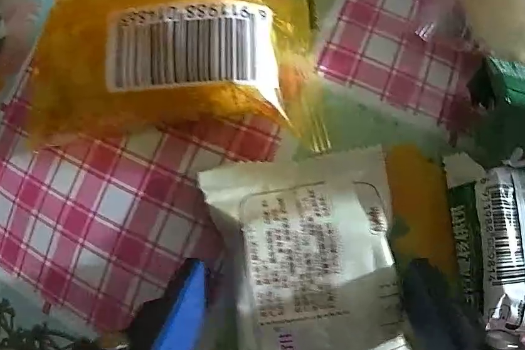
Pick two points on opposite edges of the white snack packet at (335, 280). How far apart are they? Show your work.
Physical span ≈ 5.0 cm
Edge pixels: (236, 292), (396, 273)
Span in the image = √((396 - 236)² + (292 - 273)²) = 161 px
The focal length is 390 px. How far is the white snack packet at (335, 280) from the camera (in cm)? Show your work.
Distance = focal length · physical span / span in the image = 390 · 5.0 / 161 = 12.1 cm
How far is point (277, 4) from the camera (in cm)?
11.1
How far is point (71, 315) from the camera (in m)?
0.121
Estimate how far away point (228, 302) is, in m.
0.127
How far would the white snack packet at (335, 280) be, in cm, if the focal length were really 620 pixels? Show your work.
Distance = focal length · physical span / span in the image = 620 · 5.0 / 161 = 19.3 cm
